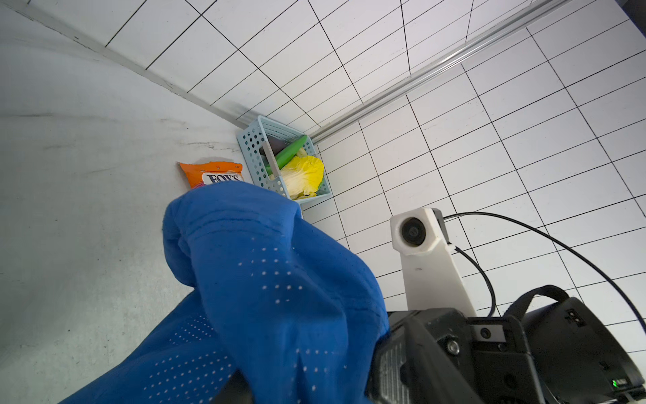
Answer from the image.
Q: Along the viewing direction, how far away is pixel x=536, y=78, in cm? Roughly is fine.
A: Around 59cm
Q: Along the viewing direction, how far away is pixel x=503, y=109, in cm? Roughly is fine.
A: Around 61cm
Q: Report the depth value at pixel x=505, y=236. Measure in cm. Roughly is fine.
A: Around 59cm
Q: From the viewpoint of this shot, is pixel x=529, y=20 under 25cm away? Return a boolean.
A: False
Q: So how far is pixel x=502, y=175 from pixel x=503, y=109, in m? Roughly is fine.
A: Around 0.17m
